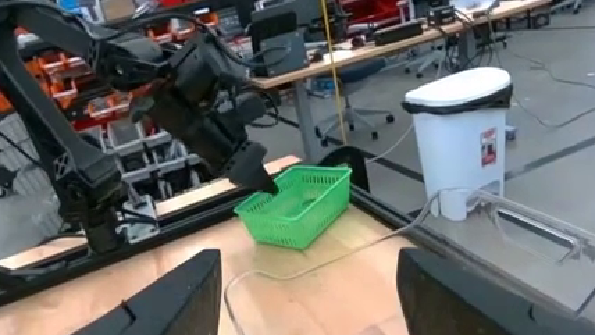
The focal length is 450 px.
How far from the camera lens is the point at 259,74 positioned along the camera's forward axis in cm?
232.1

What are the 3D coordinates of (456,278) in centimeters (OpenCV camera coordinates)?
(3.0, 2.1, 8.7)

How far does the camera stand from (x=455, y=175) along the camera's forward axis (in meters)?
2.027

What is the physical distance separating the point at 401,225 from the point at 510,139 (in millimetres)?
2557

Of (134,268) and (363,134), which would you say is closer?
(134,268)

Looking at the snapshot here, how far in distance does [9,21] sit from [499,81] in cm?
184.3

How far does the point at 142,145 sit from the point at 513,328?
224.1 cm

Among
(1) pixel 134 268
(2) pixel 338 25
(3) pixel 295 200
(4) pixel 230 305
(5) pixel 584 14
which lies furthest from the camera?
(5) pixel 584 14

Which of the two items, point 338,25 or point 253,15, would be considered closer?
point 253,15

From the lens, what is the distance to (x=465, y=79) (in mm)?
2064

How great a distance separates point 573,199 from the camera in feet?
6.908

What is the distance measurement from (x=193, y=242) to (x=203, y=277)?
0.616 meters

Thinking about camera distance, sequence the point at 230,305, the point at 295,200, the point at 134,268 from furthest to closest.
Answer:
the point at 295,200 > the point at 134,268 > the point at 230,305

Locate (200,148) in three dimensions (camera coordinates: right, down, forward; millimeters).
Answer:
(-123, -24, 564)

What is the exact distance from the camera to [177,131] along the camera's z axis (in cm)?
55.2

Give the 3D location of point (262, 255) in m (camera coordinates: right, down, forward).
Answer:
(-0.049, 0.118, 0.602)

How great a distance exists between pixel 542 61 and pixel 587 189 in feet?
8.036

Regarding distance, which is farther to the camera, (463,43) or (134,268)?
(463,43)

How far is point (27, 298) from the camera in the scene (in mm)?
624

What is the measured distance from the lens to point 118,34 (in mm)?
549

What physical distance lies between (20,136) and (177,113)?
7.616ft

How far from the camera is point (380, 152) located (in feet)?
9.953

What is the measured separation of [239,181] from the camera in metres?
0.538
